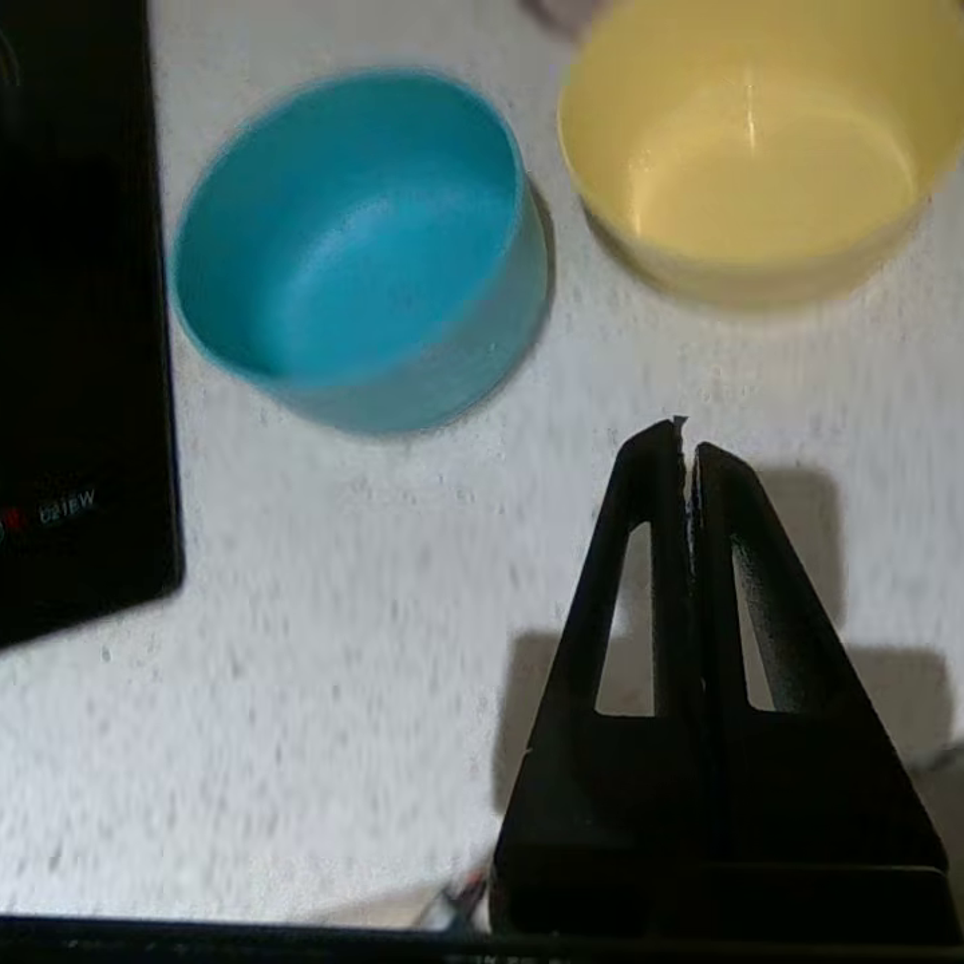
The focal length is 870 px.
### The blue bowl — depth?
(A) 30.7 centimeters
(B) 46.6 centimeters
(A) 30.7 centimeters

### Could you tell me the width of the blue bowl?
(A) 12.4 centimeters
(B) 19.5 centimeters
(A) 12.4 centimeters

